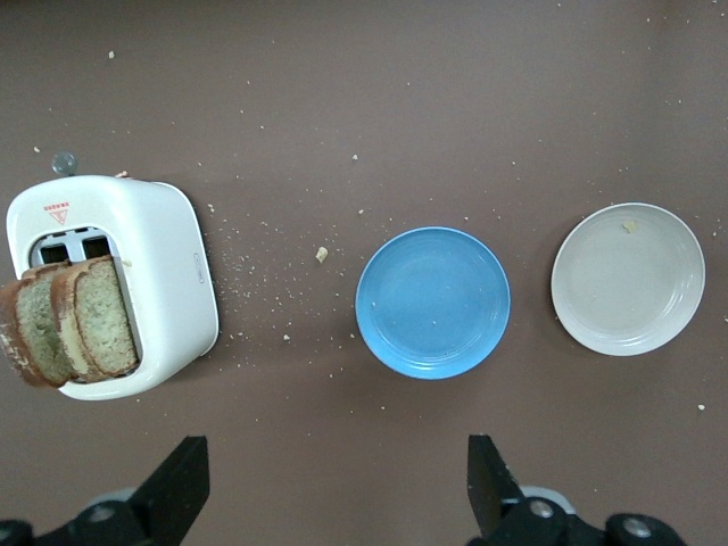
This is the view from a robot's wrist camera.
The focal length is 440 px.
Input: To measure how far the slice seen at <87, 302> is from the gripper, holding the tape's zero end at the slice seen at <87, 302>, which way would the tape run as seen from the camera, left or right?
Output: right
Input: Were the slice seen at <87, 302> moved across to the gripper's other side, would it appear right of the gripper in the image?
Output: yes
